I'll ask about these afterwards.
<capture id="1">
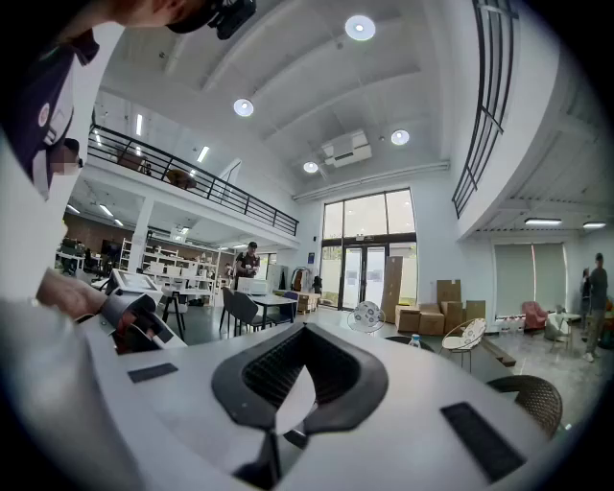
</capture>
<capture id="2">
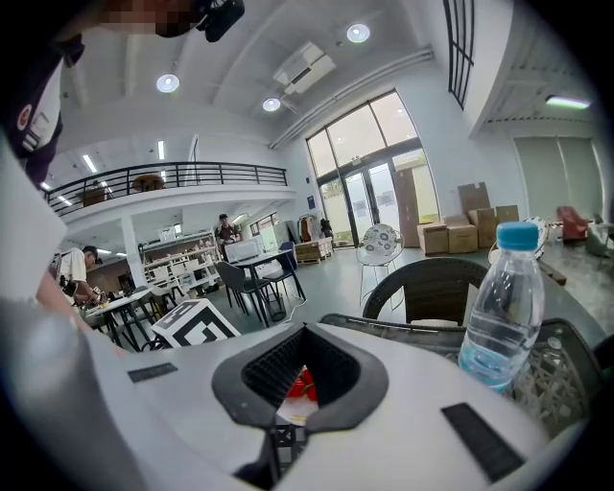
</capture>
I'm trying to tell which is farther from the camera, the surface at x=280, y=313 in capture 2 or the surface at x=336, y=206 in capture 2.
surface at x=336, y=206 in capture 2
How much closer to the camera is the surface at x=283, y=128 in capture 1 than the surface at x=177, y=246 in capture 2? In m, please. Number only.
0.95
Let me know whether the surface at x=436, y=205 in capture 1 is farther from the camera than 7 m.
no
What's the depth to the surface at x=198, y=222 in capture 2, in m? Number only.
4.48
